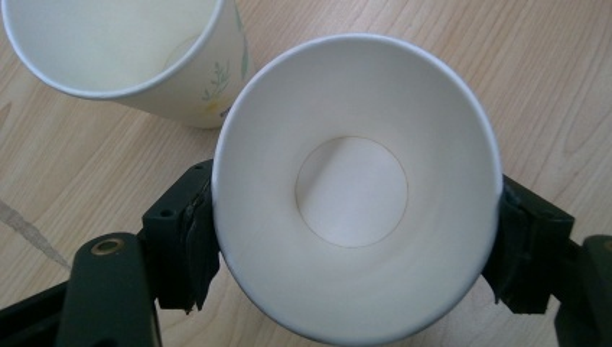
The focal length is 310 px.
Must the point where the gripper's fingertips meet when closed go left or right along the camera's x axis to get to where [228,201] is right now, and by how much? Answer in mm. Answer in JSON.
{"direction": "left", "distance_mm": 31}

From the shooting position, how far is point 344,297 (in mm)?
88

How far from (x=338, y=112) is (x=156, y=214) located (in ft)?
0.236

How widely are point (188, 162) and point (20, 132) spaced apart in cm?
10.5

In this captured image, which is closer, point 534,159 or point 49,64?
point 49,64

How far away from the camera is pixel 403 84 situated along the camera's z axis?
3.60 inches

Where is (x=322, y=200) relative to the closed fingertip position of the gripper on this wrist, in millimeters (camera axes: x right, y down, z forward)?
(-2, 10, 27)

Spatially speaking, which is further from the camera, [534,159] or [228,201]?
[534,159]

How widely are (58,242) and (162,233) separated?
151 millimetres

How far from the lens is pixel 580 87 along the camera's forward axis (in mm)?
157

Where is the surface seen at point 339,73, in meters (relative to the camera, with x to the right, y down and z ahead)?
(0.010, -0.030, 0.093)

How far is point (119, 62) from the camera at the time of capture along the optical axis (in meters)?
0.141

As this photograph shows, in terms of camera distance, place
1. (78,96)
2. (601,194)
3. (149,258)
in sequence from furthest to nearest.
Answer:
(601,194), (78,96), (149,258)

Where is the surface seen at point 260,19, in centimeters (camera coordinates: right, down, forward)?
(-2.6, -8.7, 17.6)

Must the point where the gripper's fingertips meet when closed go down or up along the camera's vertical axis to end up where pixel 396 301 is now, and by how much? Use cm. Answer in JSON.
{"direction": "down", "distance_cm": 3.2}

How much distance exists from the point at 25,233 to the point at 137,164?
75 millimetres

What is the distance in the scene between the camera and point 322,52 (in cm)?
8.6

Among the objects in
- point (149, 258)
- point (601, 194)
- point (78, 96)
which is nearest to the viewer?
point (149, 258)

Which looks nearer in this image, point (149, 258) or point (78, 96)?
point (149, 258)

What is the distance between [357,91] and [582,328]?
0.079 metres

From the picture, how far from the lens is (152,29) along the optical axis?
0.514 feet

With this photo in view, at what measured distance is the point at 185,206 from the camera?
7.2cm

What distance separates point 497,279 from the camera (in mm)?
78

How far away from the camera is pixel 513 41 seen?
16.2 cm

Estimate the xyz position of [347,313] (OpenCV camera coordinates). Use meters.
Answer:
(0.011, 0.036, 0.082)

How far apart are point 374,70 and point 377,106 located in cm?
1.8

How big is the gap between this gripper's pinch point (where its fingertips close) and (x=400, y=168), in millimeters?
37
